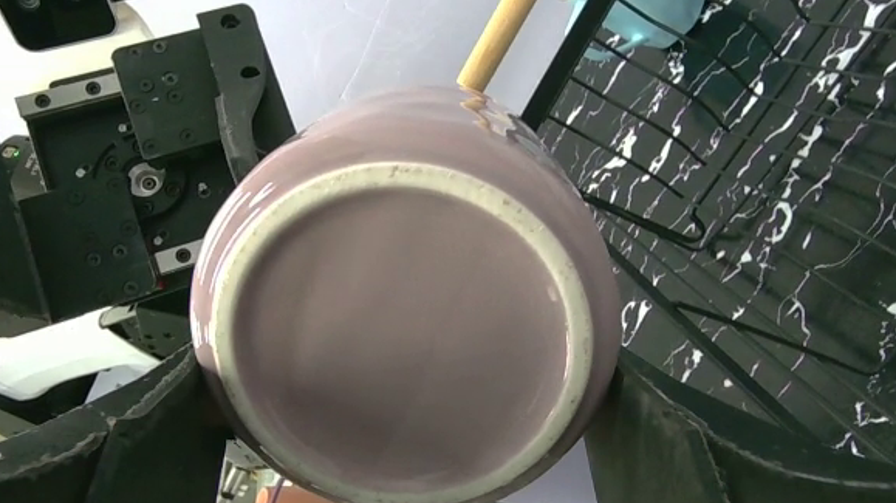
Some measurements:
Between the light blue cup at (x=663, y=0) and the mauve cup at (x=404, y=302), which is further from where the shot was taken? The light blue cup.
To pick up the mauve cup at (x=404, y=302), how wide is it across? 7.7 cm.
